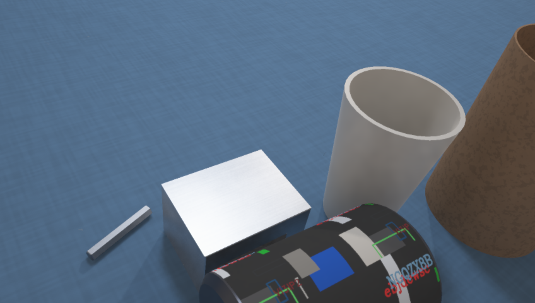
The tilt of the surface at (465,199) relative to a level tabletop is 90 deg.
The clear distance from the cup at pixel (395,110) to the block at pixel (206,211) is 0.033 metres.
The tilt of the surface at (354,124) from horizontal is 84 deg.
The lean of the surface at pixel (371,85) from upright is 6 deg.
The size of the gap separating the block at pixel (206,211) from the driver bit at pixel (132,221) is 0.014 metres.
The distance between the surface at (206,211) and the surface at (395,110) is 0.150 metres.
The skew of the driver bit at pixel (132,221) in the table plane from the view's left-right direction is 55 deg.
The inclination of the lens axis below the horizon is 42 deg.
